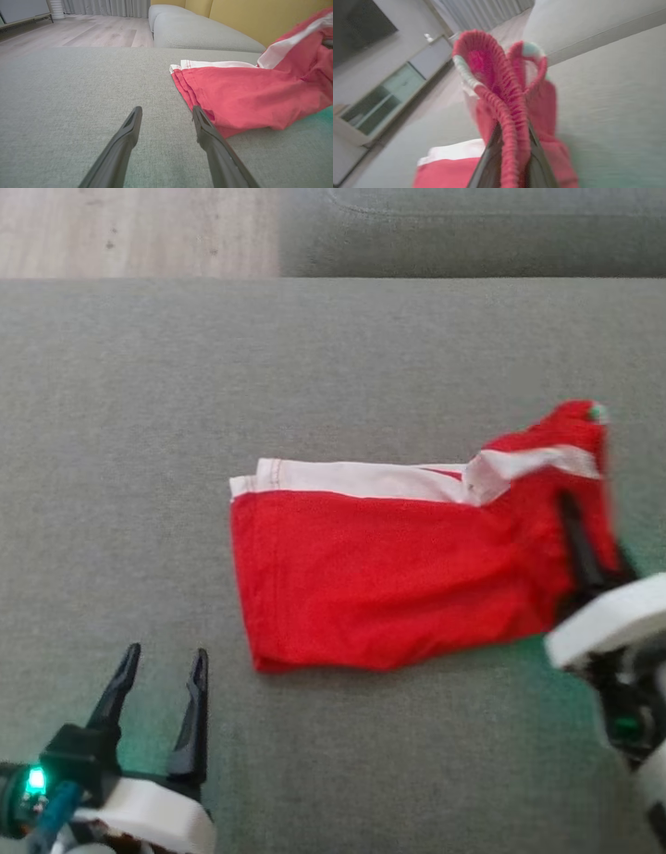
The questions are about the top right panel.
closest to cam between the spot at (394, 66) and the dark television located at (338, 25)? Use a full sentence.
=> Of the spot at (394, 66) and the dark television located at (338, 25), nearest the camera position is the dark television located at (338, 25).
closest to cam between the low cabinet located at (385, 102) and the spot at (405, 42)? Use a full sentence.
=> Of the low cabinet located at (385, 102) and the spot at (405, 42), nearest the camera position is the low cabinet located at (385, 102).
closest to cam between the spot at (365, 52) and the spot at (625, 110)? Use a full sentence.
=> Of the spot at (365, 52) and the spot at (625, 110), nearest the camera position is the spot at (625, 110).
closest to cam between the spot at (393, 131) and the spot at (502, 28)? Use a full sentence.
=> Of the spot at (393, 131) and the spot at (502, 28), nearest the camera position is the spot at (393, 131).
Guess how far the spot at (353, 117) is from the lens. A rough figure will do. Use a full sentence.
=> The range from the camera to the spot at (353, 117) is 1.7 meters.
